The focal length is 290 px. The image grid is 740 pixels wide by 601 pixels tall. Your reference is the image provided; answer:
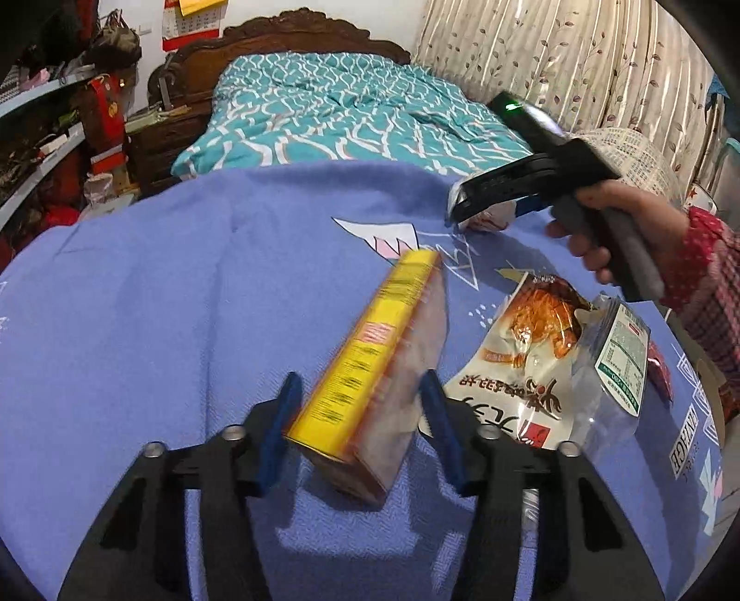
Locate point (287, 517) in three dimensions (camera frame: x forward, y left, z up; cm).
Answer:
(10.2, 3.5, -9.6)

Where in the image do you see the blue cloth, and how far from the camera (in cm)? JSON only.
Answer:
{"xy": [194, 324], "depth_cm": 16.2}

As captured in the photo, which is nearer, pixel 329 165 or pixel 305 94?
pixel 329 165

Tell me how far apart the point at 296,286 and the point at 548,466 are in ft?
0.61

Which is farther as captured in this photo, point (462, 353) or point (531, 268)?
point (531, 268)

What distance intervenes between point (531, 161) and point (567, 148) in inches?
1.32

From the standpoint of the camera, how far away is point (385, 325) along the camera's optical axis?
116 mm

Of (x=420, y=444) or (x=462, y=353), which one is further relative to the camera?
(x=462, y=353)

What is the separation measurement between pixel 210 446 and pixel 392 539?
97mm

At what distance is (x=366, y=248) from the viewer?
0.25m

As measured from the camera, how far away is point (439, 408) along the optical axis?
3.59 inches

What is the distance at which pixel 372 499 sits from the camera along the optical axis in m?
0.11

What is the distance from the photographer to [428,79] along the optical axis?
1367mm

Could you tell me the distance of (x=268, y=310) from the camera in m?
0.18

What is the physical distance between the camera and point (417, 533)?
4.09 inches

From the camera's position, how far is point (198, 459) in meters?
0.06

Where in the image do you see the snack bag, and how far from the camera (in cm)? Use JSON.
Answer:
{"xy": [523, 370], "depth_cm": 13.2}

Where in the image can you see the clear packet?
(622,352)

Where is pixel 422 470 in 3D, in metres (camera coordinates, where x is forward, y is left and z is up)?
(0.127, -0.031, -0.083)

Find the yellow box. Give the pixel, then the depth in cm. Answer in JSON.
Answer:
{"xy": [370, 365], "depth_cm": 10.0}

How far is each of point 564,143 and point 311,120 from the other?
0.63 meters
